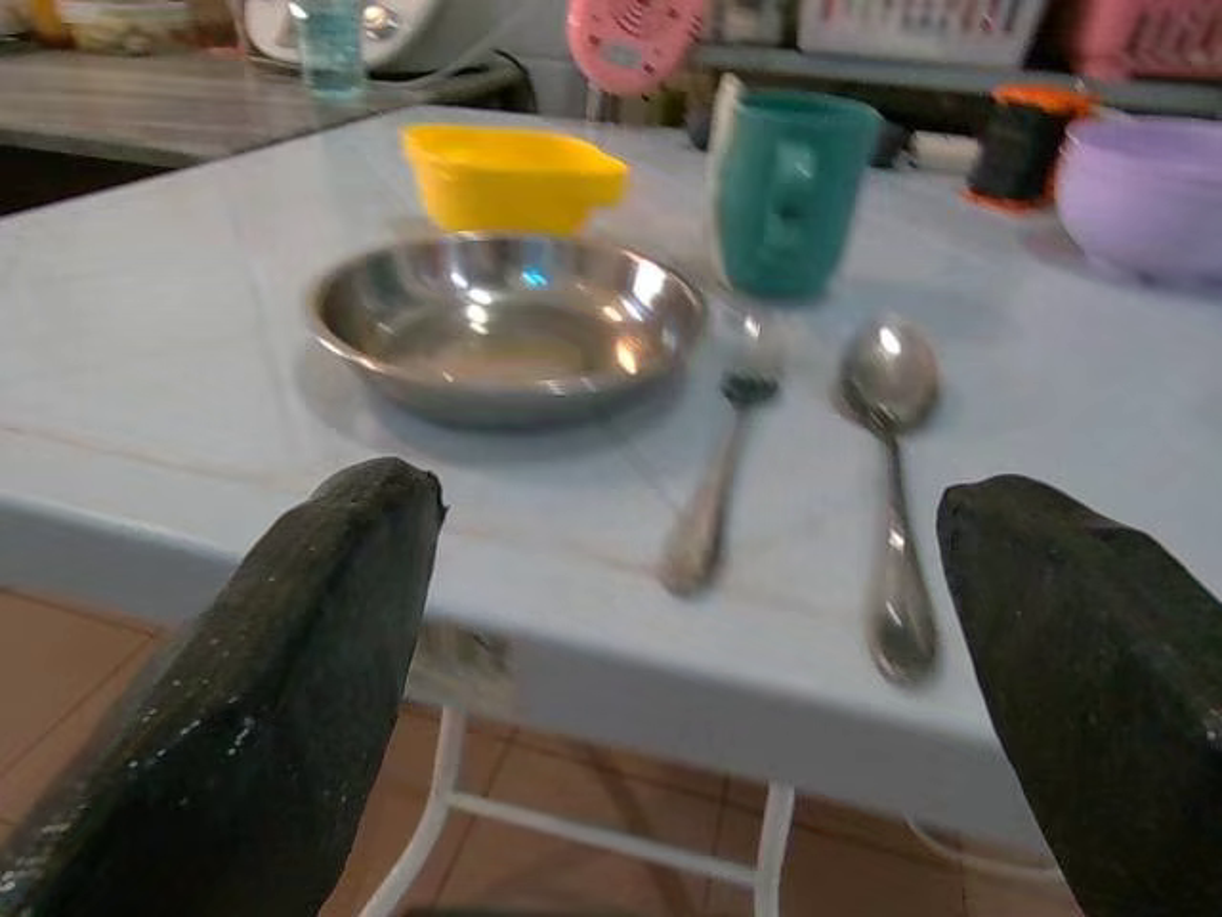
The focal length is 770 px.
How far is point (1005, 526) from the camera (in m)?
0.09
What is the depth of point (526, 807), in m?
0.92
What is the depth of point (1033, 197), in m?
0.63
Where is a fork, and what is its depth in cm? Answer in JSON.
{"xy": [694, 549], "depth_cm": 23.1}
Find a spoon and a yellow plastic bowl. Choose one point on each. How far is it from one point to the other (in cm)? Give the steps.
Spoon: at (888, 371), depth ≈ 30.8 cm
Yellow plastic bowl: at (493, 180), depth ≈ 39.3 cm
Gap across the image ≈ 20.1 cm
Depth gap = 39.3 − 30.8 = 8.5 cm
Total distance = √(gap across the image² + depth gap²) = √(20.1² + 8.5²) = 21.8 cm
